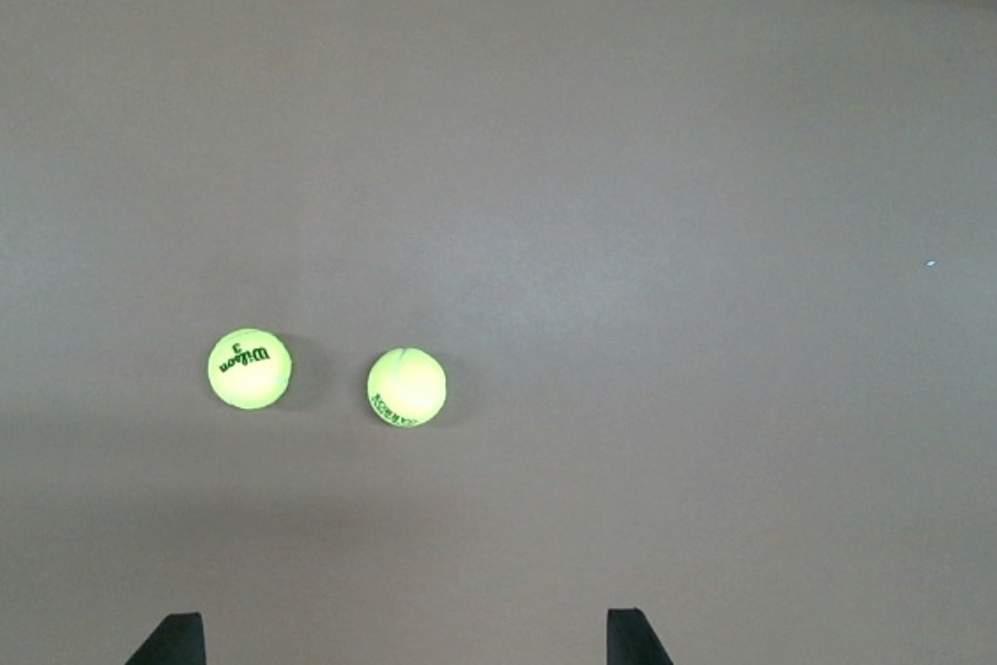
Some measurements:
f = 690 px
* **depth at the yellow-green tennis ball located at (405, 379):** 563 mm
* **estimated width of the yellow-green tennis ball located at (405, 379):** 64 mm
